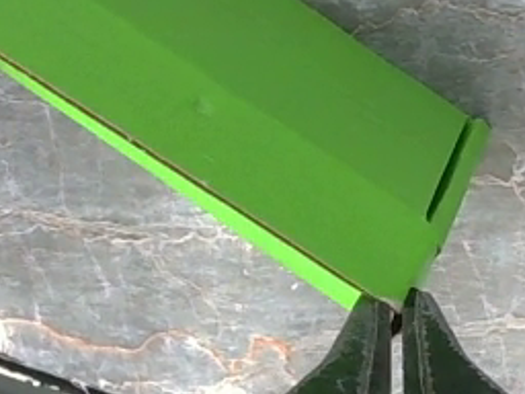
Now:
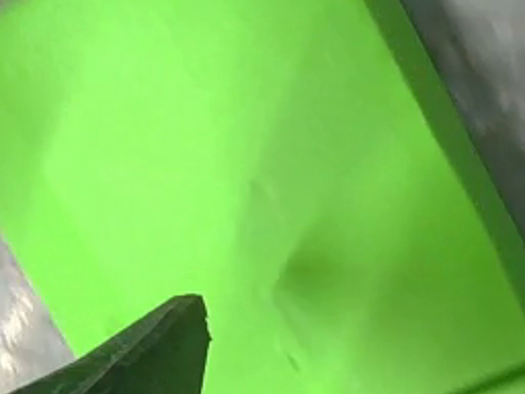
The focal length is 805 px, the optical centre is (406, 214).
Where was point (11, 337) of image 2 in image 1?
hidden
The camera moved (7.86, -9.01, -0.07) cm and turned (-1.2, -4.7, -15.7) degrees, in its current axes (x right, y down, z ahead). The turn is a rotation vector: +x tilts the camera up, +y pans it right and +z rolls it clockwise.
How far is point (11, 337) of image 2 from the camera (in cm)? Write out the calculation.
Same point in image 1: hidden, so can't triangulate
Depth by eye ≈ 24.9 cm
